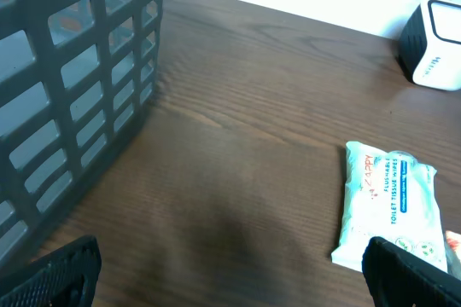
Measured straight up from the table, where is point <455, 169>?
Approx. 0 mm
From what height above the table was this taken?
Approx. 208 mm
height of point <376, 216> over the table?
Approx. 28 mm
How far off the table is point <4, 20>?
Approx. 155 mm
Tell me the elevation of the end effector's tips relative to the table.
Approx. 114 mm
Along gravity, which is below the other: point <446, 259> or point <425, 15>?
Point <446, 259>
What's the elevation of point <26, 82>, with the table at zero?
Approx. 131 mm
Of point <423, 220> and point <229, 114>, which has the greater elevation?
Point <423, 220>
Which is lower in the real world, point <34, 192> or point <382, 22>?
Point <382, 22>
